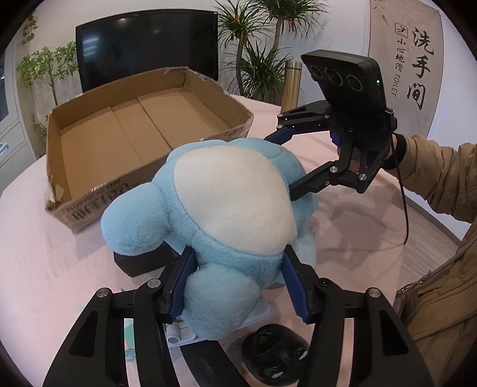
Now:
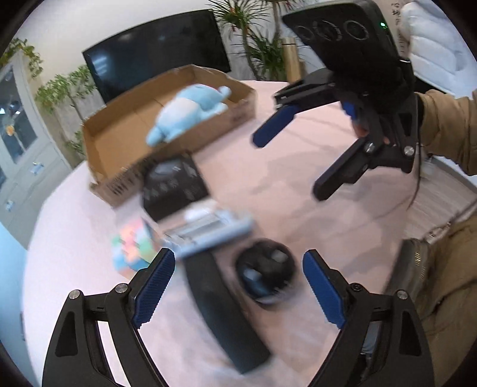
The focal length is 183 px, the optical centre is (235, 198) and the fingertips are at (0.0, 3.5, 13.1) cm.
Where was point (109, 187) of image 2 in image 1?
[69, 210]
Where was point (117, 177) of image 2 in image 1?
[80, 200]
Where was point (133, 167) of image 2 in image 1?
[99, 190]
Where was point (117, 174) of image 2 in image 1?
[80, 197]
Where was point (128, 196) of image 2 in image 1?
[92, 221]
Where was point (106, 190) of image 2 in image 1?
[65, 214]
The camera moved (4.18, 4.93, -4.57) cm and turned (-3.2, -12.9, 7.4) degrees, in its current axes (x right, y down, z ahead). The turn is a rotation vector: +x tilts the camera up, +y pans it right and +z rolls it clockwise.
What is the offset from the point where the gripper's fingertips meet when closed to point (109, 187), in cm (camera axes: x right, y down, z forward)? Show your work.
In image 1: (69, 210)
Lens distortion: too large to triangulate
Estimated depth ≈ 25.5 cm
Right of the camera ≈ -21.2 cm
Down from the camera ≈ -1.9 cm
From the fingertips = (right, down, depth) − fingertips = (-21.2, -1.9, 25.5) − (0.0, 3.5, 13.1) = (-21.2, -5.4, 12.4) cm
Would the fingertips close on that exact spot? no
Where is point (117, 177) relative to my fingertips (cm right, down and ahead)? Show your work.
In image 1: (80, 200)
Lens distortion: too large to triangulate
Estimated depth ≈ 25.8 cm
Right of the camera ≈ -19.6 cm
Down from the camera ≈ -3.6 cm
From the fingertips = (right, down, depth) − fingertips = (-19.6, -3.6, 25.8) − (0.0, 3.5, 13.1) = (-19.6, -7.1, 12.7) cm
Would the fingertips close on that exact spot? no
